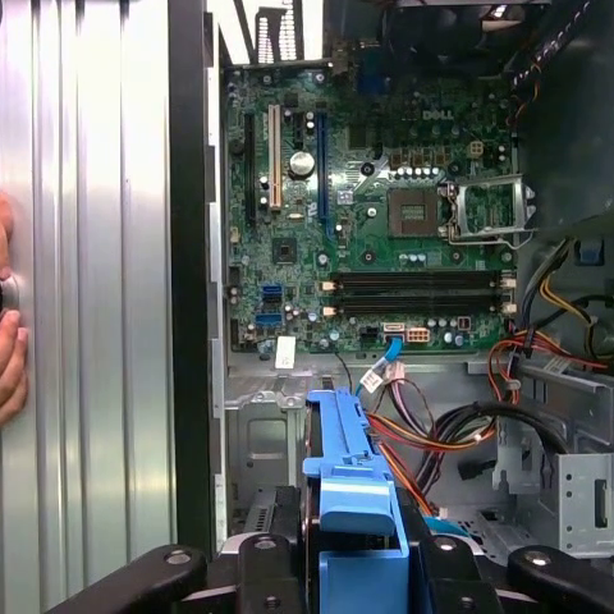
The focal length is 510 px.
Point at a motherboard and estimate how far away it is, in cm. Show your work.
Location: (358, 250)
Edges: (371, 50), (373, 349)
Size in the image = sqrt((373 - 371)^2 + (349 - 50)^2) = 299 px
Physical size ≈ 24.3 cm
Distance = focal length * physical size / size in the image = 510 * 24.3 / 299 = 41.4 cm
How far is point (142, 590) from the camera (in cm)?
9.3
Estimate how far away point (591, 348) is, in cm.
41.1
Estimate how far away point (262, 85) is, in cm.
43.0
